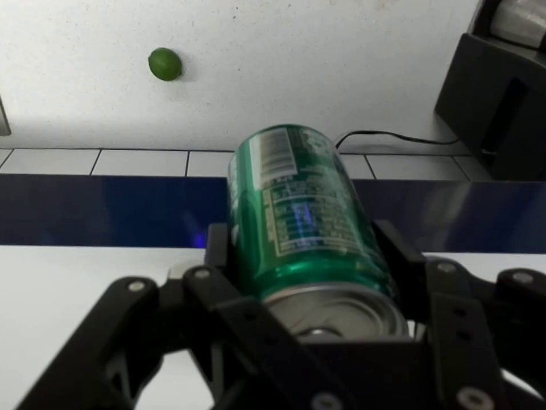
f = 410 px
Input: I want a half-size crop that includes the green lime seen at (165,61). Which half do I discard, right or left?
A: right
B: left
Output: A
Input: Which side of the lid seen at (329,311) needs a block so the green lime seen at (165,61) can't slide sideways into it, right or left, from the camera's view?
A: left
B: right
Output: A
